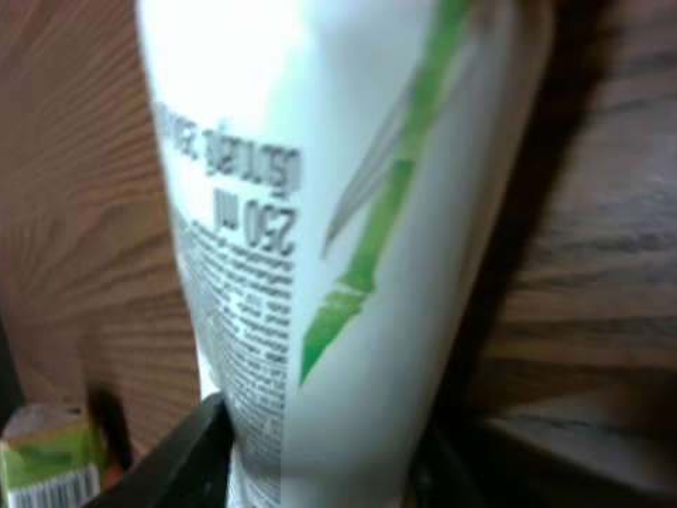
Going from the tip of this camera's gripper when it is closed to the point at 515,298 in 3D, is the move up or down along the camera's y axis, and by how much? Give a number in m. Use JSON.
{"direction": "up", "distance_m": 0.027}

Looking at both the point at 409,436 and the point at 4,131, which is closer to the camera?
the point at 409,436

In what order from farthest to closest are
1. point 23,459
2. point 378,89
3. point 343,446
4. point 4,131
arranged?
point 4,131
point 23,459
point 343,446
point 378,89

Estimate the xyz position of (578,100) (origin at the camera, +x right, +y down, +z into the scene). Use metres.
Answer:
(0.035, -0.022, 0.067)

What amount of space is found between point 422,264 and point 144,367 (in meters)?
0.17

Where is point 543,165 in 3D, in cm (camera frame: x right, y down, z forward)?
(3.2, -1.4, 7.3)

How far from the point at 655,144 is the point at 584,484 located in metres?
0.06

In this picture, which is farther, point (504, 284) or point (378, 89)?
point (504, 284)

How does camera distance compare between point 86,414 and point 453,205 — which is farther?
point 86,414

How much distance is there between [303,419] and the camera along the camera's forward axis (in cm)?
7.3

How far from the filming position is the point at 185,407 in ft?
0.59

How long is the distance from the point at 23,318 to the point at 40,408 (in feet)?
0.46

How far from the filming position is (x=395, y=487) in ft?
0.28

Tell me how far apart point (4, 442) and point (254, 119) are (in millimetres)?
233

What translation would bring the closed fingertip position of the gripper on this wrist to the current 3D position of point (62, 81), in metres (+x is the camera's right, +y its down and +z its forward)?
(-0.116, -0.109, 0.097)

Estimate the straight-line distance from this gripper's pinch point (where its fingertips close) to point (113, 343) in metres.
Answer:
0.16

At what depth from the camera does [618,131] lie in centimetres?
6.5

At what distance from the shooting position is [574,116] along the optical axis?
2.69 inches

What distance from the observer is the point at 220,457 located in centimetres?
8.4

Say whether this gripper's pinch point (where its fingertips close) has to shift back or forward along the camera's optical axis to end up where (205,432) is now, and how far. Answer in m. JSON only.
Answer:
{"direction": "back", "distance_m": 0.020}

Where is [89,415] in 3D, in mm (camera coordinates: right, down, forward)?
(-127, 83, 228)

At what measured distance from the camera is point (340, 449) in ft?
0.25

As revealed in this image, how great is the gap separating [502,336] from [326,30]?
60mm

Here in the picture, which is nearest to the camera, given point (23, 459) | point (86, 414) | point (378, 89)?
point (378, 89)

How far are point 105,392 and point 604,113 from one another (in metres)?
0.26

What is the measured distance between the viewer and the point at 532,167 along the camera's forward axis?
0.07 metres

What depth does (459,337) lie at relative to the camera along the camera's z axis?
0.09m
